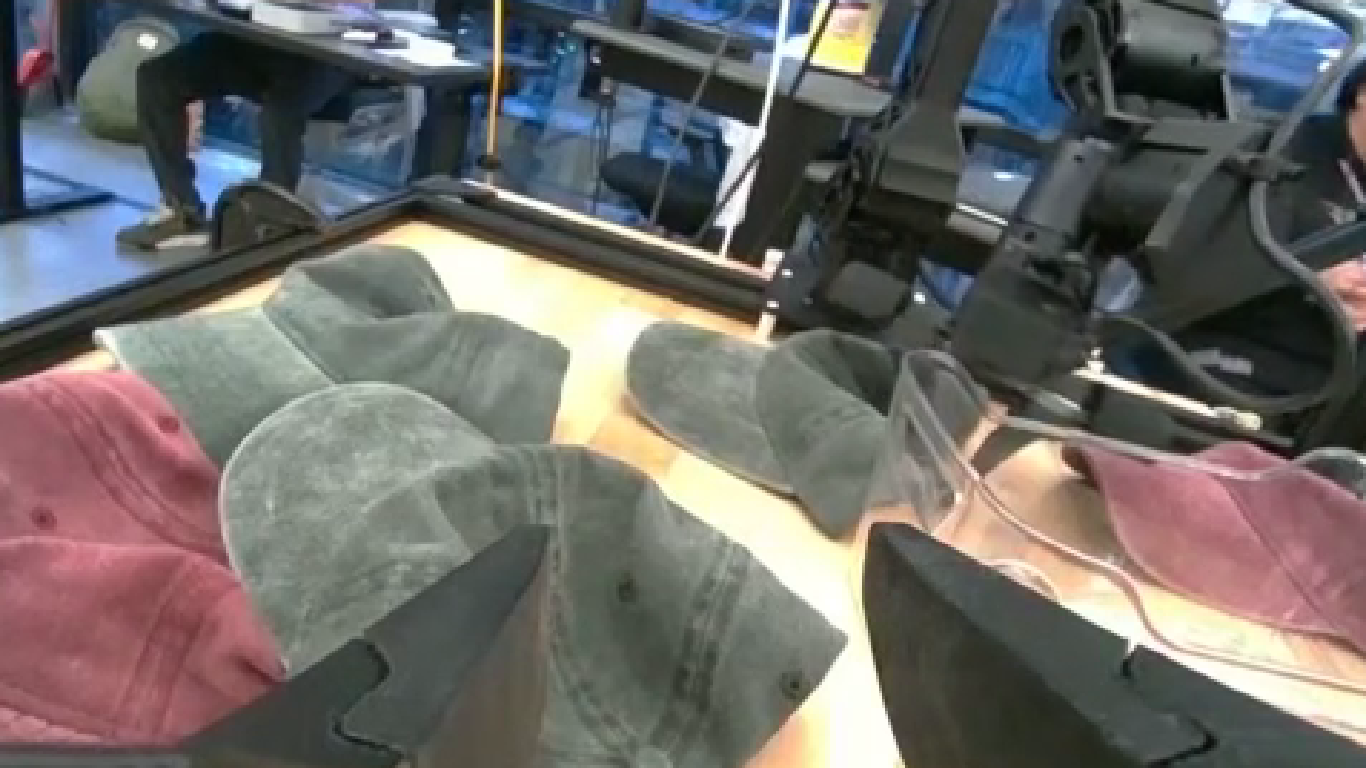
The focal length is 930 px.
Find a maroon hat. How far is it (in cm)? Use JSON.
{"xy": [1272, 545], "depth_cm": 49.4}
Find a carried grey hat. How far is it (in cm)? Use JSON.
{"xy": [777, 411], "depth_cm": 51.1}
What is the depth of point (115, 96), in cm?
259.3
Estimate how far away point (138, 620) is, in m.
0.254
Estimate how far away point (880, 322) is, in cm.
67.0
